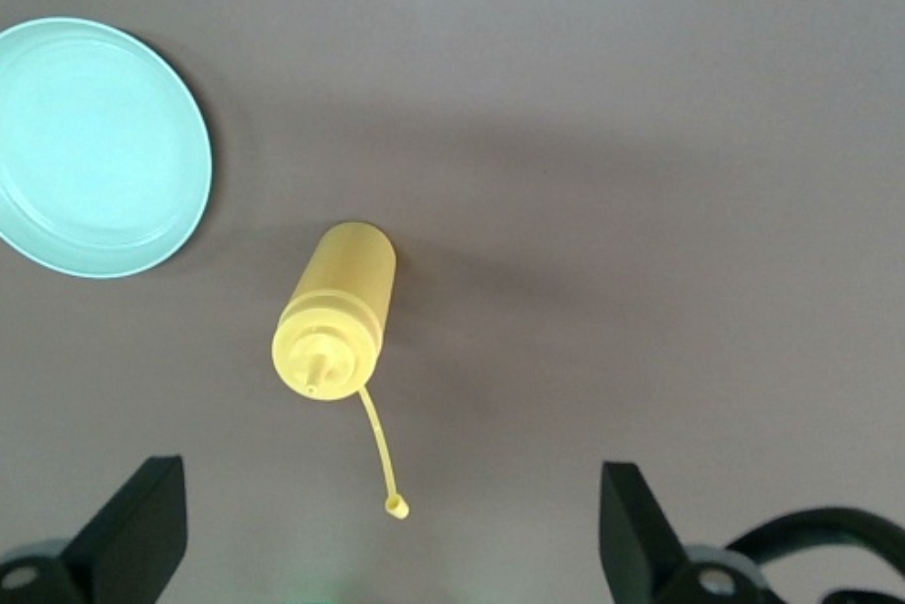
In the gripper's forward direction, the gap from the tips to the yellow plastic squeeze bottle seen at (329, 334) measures 0.237 metres.
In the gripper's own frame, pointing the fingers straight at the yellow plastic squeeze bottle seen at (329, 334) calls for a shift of 0.053 metres to the left and 0.033 metres down.
